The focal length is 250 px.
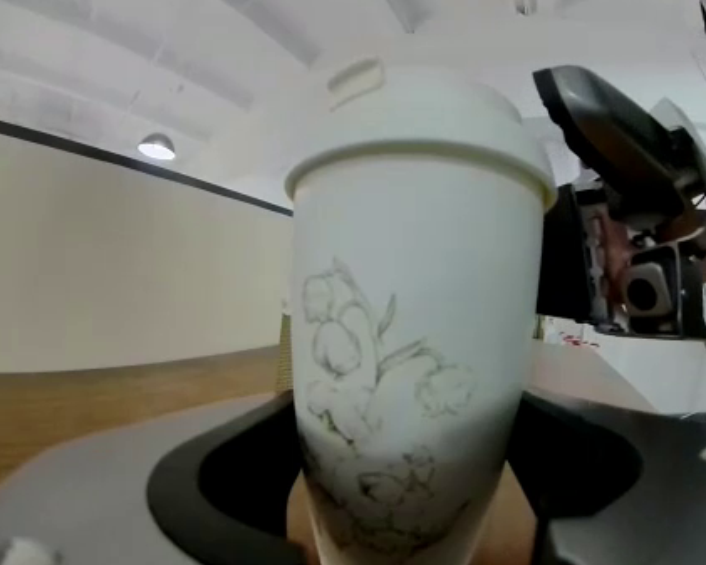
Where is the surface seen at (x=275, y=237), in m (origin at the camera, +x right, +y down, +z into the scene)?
(-0.153, -0.088, 0.500)

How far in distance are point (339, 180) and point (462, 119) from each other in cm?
3.7

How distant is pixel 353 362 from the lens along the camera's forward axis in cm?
6.9

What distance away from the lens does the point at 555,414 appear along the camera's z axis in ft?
0.198

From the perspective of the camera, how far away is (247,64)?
2.670 metres

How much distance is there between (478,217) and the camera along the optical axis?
5.9cm

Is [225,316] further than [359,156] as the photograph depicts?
Yes

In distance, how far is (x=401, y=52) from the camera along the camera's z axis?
2.089 meters

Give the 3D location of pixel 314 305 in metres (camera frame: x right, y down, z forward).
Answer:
(-0.011, 0.007, 0.076)

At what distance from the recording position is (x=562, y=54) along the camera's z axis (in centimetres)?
119.1

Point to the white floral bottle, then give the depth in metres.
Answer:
[404, 347], 0.063 metres

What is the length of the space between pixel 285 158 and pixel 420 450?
359.9 centimetres

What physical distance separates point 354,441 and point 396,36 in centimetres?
347.2

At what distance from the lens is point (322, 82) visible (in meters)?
2.717

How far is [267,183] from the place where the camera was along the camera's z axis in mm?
3393

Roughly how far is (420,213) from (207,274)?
424 mm

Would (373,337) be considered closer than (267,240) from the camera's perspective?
Yes
